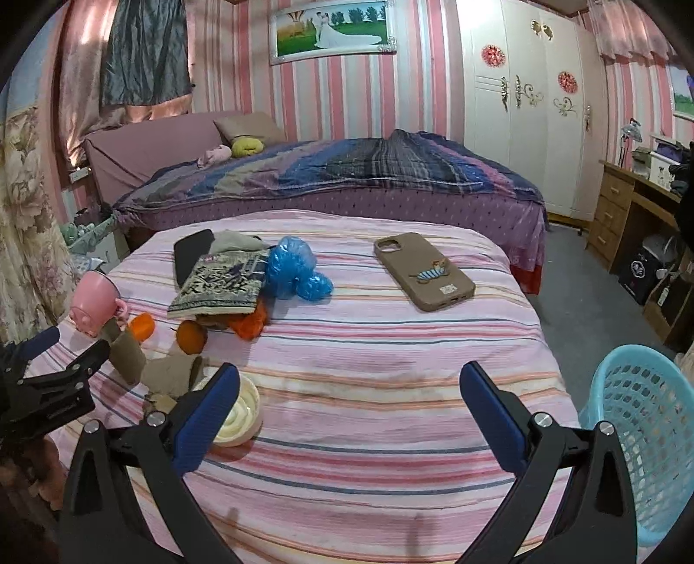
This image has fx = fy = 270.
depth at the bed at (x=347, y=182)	84.3 centimeters
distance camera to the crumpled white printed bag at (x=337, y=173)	Crumpled white printed bag not visible
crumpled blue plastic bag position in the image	(x=295, y=269)
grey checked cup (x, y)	Can't see any grey checked cup
